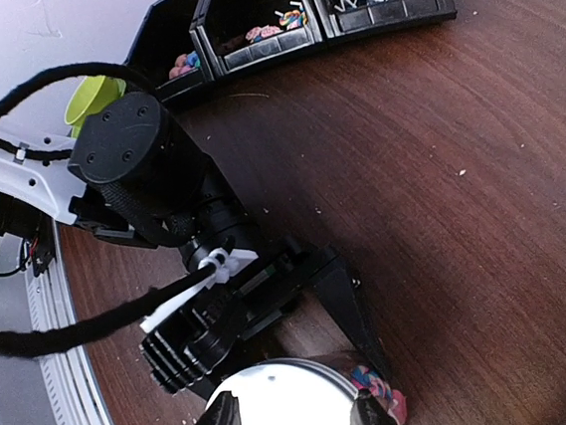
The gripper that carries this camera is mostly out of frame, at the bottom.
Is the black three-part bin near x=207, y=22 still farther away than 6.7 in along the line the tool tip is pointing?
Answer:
yes
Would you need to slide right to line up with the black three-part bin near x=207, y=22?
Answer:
no
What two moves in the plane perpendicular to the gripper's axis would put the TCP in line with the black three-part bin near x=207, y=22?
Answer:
3.4 in to the left; 6.2 in up
